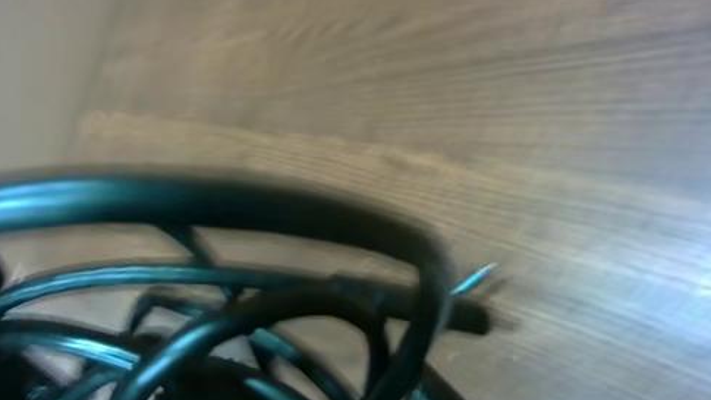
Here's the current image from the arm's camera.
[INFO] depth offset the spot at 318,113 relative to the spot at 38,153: -13.5in
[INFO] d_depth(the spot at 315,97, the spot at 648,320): 8.0in
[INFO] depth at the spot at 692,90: 10.9in
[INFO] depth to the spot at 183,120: 23.8in
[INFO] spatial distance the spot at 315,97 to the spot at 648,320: 12.8in
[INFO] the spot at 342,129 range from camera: 16.9in
